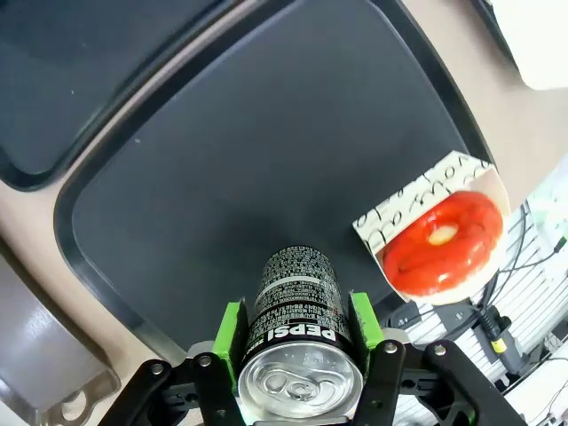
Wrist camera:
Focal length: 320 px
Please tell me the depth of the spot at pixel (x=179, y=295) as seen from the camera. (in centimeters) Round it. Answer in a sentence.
The camera is separated from the spot at pixel (x=179, y=295) by 26 centimetres.
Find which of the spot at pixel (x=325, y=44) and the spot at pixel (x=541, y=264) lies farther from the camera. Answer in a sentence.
Between the spot at pixel (x=541, y=264) and the spot at pixel (x=325, y=44), the one that lies farther from the camera is the spot at pixel (x=541, y=264).
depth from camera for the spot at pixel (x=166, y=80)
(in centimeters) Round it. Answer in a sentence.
The estimated depth of the spot at pixel (x=166, y=80) from the camera is 21 centimetres.
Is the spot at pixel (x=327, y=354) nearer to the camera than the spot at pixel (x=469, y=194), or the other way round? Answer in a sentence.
Looking at the spot at pixel (x=469, y=194) and the spot at pixel (x=327, y=354), the camera sits closer to the spot at pixel (x=327, y=354).
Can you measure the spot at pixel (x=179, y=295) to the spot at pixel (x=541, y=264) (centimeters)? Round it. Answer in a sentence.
Between the spot at pixel (x=179, y=295) and the spot at pixel (x=541, y=264), the distance is 62 centimetres.
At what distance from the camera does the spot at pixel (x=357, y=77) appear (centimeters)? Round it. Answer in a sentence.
The camera depth at the spot at pixel (x=357, y=77) is 21 centimetres.
